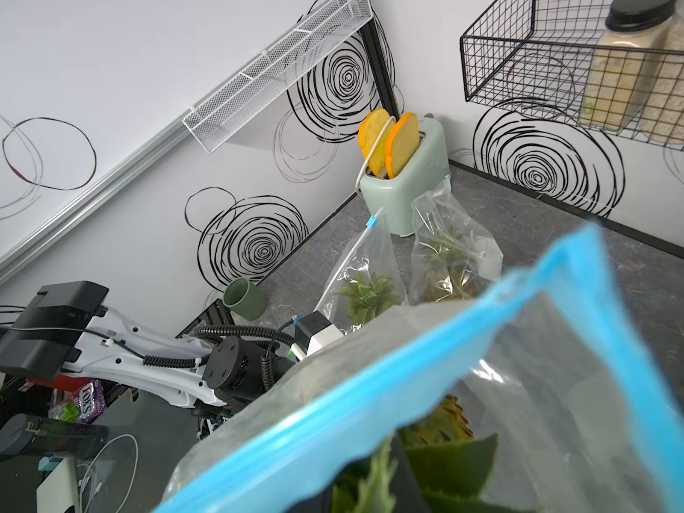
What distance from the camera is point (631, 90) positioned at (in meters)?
0.254

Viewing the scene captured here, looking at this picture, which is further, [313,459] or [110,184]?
[110,184]

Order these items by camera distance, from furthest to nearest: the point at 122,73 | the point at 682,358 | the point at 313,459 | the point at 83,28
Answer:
the point at 122,73
the point at 83,28
the point at 682,358
the point at 313,459

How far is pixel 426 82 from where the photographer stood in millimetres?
697

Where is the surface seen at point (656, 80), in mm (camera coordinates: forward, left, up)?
(236, -273, 142)

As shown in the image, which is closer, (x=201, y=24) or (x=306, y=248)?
(x=201, y=24)

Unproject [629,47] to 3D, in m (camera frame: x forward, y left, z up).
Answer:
(0.232, -0.244, 0.165)

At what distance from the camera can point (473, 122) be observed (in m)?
0.661

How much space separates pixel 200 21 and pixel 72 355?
0.565 meters

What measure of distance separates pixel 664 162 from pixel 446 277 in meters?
0.370

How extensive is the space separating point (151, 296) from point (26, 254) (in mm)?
240

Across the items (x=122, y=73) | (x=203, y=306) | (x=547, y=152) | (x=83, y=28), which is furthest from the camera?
(x=203, y=306)

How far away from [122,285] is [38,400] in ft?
1.943

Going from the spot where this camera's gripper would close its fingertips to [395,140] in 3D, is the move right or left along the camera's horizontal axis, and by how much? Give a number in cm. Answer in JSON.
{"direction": "right", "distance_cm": 9.8}

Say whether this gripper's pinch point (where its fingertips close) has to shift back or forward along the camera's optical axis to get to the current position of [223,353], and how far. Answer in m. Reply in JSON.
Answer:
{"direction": "forward", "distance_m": 0.245}

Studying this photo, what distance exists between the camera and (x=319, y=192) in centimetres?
87.5

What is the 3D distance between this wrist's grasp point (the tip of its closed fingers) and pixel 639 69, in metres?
0.357

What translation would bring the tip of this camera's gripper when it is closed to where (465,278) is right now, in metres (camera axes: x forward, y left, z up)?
(0.368, -0.200, 0.017)

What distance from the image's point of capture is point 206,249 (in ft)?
2.519

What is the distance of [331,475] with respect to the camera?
70 millimetres

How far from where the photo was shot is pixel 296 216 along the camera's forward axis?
0.870 m

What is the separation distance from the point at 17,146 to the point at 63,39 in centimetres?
18.4

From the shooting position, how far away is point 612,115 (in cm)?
27.8

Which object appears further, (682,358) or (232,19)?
(232,19)

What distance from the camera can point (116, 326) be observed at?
329 mm

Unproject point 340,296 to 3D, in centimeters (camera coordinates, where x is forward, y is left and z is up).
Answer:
(40.1, 0.2, -5.2)

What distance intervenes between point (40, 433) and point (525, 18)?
115.7cm
